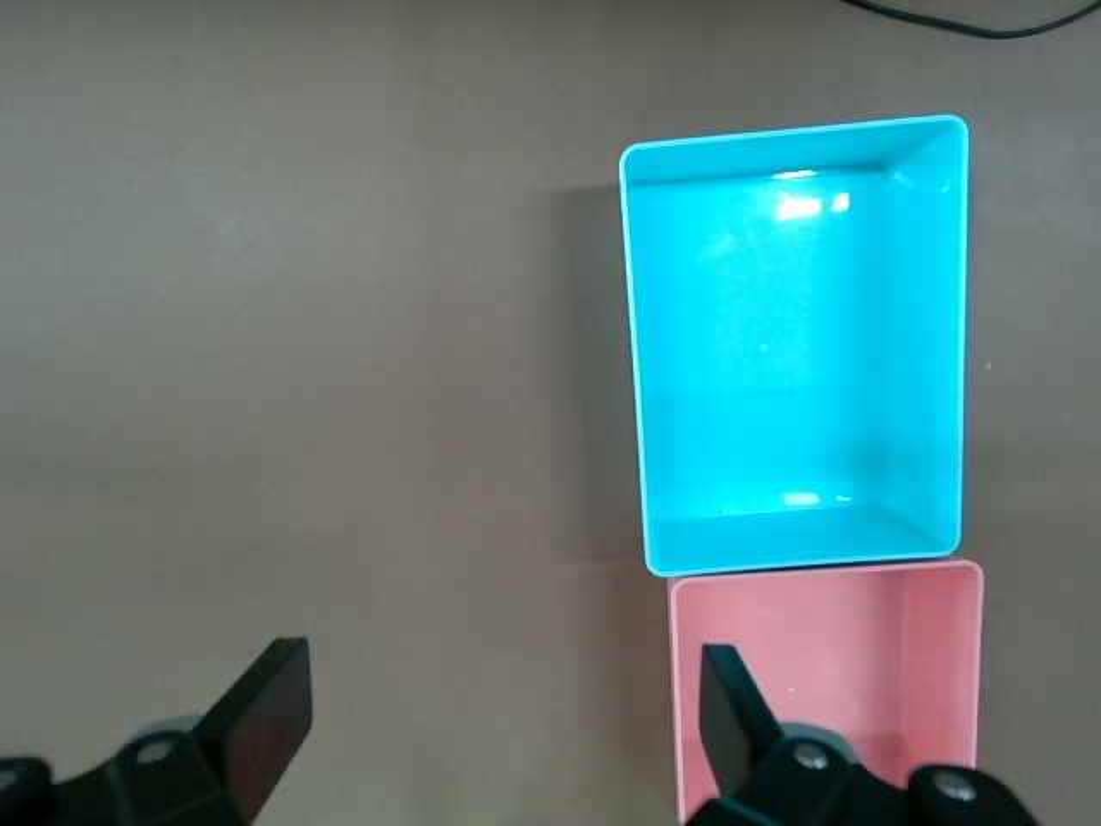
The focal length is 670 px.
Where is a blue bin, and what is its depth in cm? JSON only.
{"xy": [797, 262], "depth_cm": 56.9}
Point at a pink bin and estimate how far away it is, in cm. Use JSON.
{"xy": [862, 653], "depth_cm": 62.5}
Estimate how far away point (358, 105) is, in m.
0.557
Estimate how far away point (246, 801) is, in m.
0.118
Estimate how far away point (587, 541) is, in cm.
61.5
